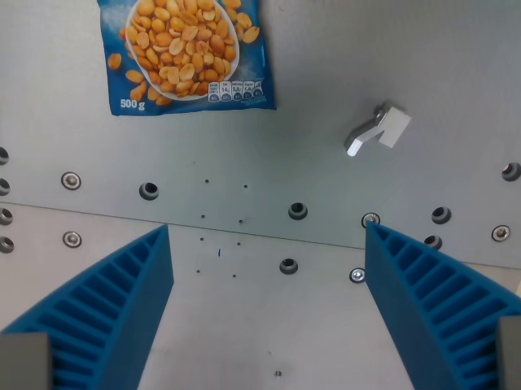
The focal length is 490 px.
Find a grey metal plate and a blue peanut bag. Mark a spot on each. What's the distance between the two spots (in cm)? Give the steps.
Grey metal plate: at (444, 58), depth ≈ 41.0 cm
Blue peanut bag: at (181, 56), depth ≈ 38.7 cm
Difference across the image ≈ 21.3 cm
Depth difference = 41.0 − 38.7 = 2.3 cm
Total distance = √(difference across the image² + depth difference²) = √(21.3² + 2.3²) = 21.4 cm
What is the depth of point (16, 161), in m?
0.450
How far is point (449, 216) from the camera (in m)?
0.468
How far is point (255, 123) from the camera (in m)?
0.432
